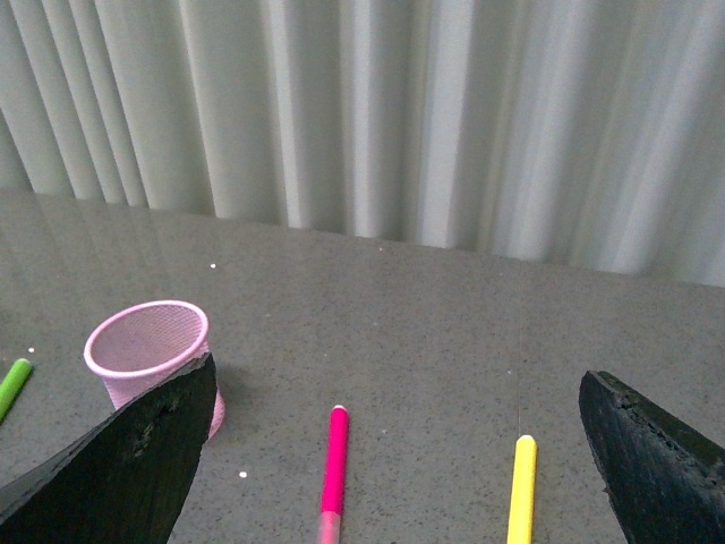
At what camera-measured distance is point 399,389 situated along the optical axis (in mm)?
427

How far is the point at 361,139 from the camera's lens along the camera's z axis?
0.635 metres

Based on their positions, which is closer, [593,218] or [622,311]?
[622,311]

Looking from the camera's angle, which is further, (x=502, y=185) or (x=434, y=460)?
(x=502, y=185)

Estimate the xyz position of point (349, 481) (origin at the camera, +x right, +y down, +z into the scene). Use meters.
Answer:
(-0.010, 0.156, 0.345)

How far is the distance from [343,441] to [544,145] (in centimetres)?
44.6

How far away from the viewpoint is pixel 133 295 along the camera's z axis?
0.564 meters

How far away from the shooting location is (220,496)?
0.335 meters

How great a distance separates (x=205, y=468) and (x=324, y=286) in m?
0.277

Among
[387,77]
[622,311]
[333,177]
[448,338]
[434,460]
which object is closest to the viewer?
[434,460]

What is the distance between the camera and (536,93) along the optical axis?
1.843ft

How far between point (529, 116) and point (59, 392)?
0.614m

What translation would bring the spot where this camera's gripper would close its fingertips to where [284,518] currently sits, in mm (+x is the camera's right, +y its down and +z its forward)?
(-63, 150, 220)

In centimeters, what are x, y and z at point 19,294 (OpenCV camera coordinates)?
(-43.5, 2.1, 56.8)

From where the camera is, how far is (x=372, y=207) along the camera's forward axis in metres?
0.675

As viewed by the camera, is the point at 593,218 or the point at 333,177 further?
the point at 333,177

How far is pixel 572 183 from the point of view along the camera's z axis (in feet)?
1.971

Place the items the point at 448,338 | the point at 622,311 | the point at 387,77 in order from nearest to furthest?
the point at 448,338 → the point at 622,311 → the point at 387,77

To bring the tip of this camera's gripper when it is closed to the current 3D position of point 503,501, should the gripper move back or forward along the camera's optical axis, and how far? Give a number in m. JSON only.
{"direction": "forward", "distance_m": 0.231}

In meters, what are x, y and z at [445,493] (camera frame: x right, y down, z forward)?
(0.062, 0.162, 0.336)

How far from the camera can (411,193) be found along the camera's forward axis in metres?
0.679

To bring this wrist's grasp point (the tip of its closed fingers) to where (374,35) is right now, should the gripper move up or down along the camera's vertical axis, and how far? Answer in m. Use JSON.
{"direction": "up", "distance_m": 0.325}

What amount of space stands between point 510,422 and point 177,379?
36.4cm

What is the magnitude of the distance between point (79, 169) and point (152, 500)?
35.54 inches

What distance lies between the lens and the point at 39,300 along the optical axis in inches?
21.88

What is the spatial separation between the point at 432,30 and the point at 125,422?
60.2 cm

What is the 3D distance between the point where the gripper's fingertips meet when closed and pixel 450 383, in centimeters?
35.1
